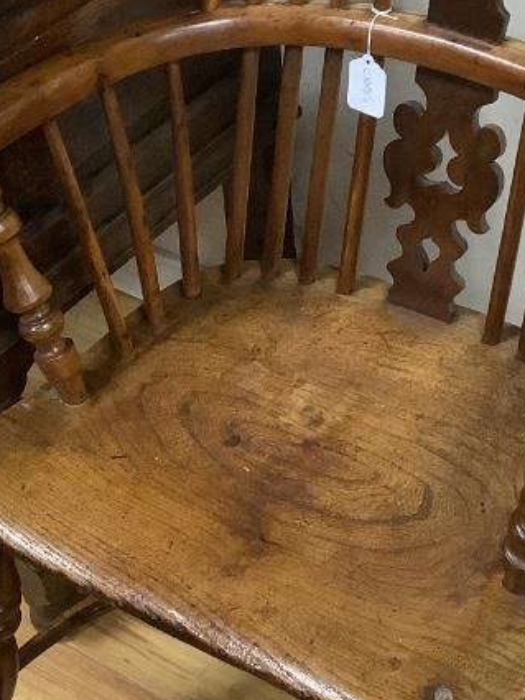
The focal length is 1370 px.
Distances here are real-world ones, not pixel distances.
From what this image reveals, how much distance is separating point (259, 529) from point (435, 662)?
17 centimetres

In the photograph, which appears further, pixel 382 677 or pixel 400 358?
pixel 400 358

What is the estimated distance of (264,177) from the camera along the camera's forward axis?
144 centimetres

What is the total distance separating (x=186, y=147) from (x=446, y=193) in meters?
0.22

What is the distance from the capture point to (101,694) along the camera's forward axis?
1412 millimetres

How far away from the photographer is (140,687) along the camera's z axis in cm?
141

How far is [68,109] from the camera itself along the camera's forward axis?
3.71 feet

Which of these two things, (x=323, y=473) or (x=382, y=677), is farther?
(x=323, y=473)

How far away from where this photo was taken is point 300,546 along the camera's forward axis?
100 cm

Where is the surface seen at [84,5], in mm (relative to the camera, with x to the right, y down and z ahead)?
(-145, -282, 1119)

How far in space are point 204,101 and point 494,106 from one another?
0.94ft

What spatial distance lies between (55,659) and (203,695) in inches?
6.3

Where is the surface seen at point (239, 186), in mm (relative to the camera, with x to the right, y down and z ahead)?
(-20, -140, 1172)

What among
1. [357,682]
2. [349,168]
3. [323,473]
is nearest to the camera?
[357,682]

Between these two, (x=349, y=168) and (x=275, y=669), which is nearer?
(x=275, y=669)

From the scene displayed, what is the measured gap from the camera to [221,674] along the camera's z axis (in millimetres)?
1424

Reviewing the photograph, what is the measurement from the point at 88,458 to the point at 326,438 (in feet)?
0.61

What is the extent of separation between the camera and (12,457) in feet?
3.45

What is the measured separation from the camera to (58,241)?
3.90 ft

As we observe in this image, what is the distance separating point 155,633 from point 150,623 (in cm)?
50

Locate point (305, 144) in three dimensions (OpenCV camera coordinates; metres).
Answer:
(0.05, -0.23, 1.52)

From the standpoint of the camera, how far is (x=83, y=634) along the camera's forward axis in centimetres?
147

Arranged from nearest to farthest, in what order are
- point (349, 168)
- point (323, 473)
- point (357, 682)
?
point (357, 682), point (323, 473), point (349, 168)
